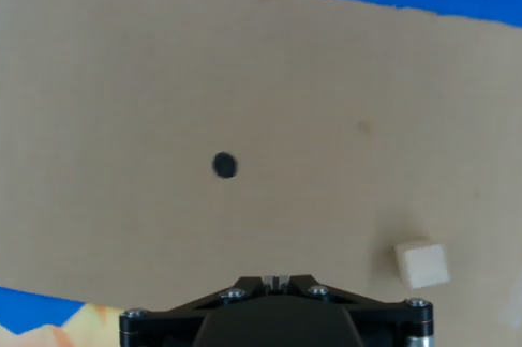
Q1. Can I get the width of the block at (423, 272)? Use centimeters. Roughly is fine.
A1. roughly 4cm

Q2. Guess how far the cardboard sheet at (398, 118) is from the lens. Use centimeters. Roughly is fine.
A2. roughly 41cm

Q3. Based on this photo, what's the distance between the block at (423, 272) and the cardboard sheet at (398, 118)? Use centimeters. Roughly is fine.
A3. roughly 13cm

